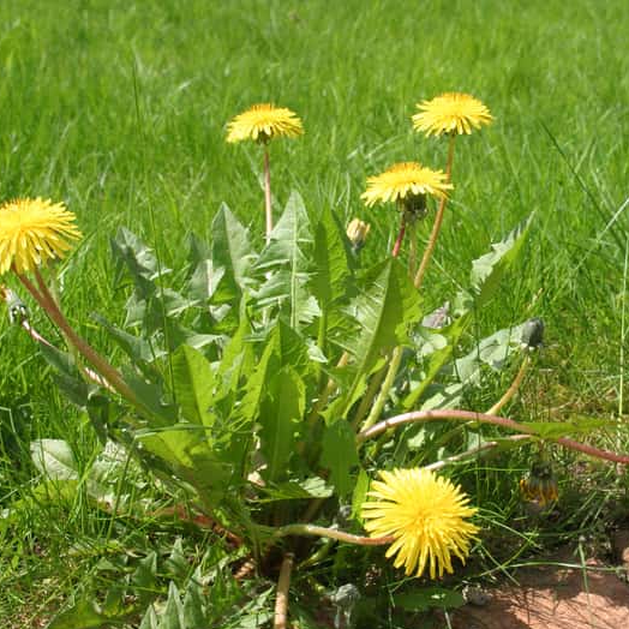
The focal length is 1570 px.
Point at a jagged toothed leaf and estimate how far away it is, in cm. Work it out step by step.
Location: (379, 319)
Edge pixels: (351, 402), (405, 269)
Span in the image = √((405 − 351)² + (402 − 269)²) = 144 px
Actual span ≈ 5.6 cm
Depth = focal length × actual span ÷ span in the image = 1570 × 5.6 ÷ 144 = 61.1 cm
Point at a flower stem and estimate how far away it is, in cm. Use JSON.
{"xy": [508, 425], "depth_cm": 60.6}
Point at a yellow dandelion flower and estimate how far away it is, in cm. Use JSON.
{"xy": [23, 237], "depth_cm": 56.3}
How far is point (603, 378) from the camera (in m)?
0.765
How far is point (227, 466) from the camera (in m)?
0.608
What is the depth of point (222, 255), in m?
0.686
